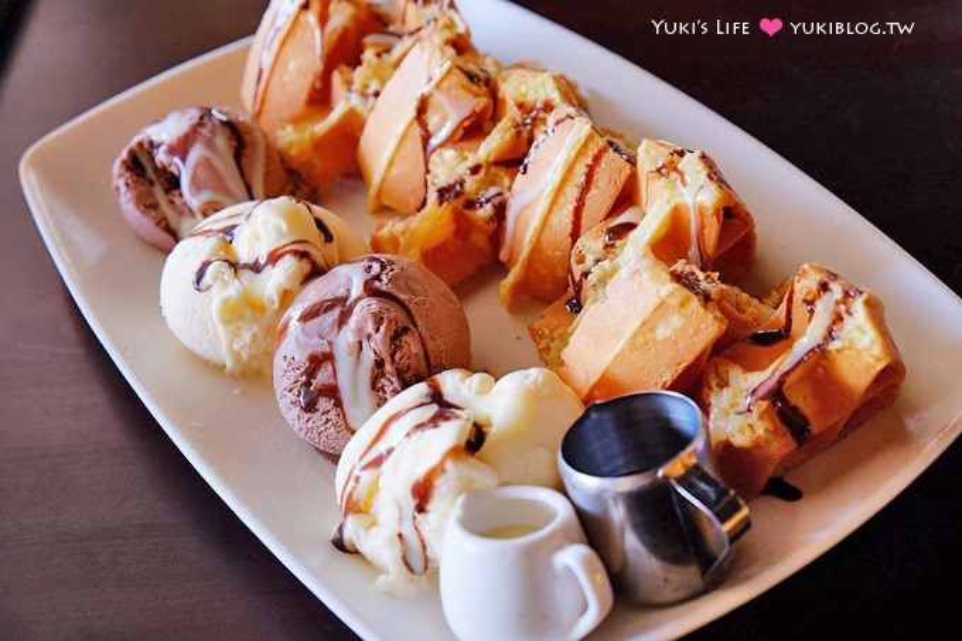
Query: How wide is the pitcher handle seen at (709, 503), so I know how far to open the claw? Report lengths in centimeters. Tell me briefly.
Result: 0.9 centimetres
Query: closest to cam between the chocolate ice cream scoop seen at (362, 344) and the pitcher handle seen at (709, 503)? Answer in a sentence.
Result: The pitcher handle is nearer the lens.
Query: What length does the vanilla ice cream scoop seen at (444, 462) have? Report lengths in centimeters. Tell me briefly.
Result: Somewhere around 7.3 centimetres.
